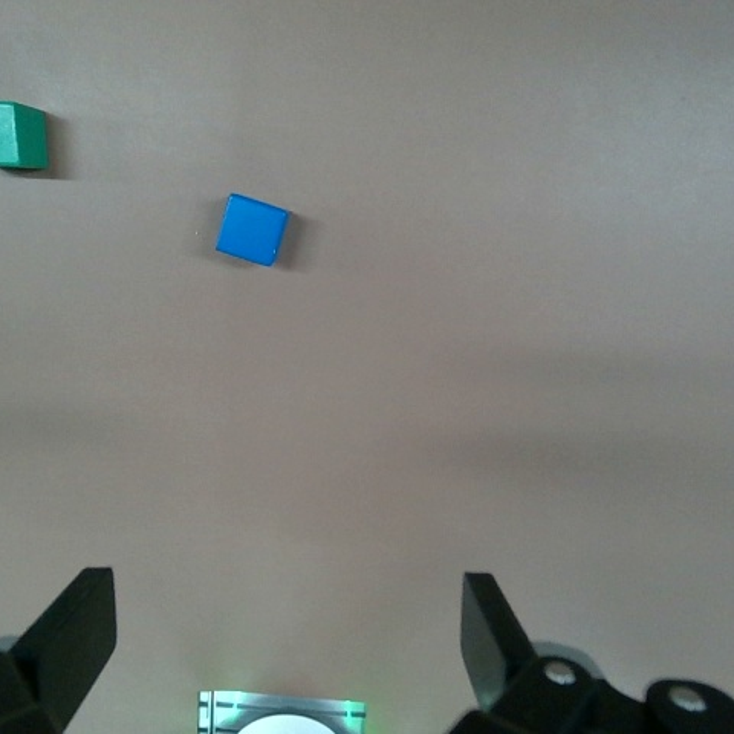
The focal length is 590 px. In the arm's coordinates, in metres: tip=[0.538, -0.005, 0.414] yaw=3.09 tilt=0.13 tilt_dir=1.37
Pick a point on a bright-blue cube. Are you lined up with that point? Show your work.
Bright-blue cube: at (254, 225)
Spot straight below the gripper: (327, 326)
Gap right in the picture ≈ -0.059 m
Gap up in the picture ≈ 0.095 m
Picture right, in the arm's axes = (cos(yaw), sin(yaw)) = (cos(3.09), sin(3.09)) = (-0.999, 0.052)
Picture up, in the arm's axes = (-sin(yaw), cos(yaw)) = (-0.052, -0.999)
Move = gap right × picture right + gap up × picture up = -0.059 × (-0.999, 0.052) + 0.095 × (-0.052, -0.999) = (0.054, -0.098) m
New position = tip + move = (0.538, -0.005) + (0.054, -0.098) = (0.592, -0.103) m
Distance to move = √(0.054² + (-0.098)²) = 0.112 m
Lined up (within 0.02 m)? 0.112 ≥ 0.02, so no
